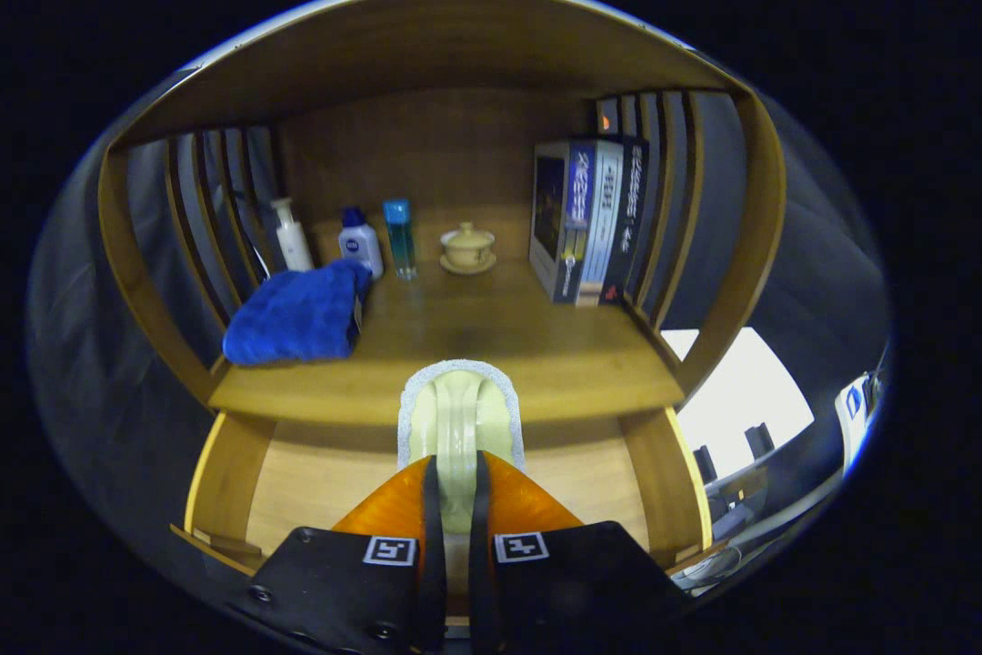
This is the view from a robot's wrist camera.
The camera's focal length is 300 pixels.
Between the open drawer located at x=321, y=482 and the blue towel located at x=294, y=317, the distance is two hundred thirty-six millimetres.
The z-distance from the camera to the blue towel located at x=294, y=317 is three hundred two millimetres.
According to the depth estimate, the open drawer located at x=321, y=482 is three hundred seven millimetres from the camera.
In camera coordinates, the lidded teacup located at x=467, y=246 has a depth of four hundred twenty-seven millimetres.
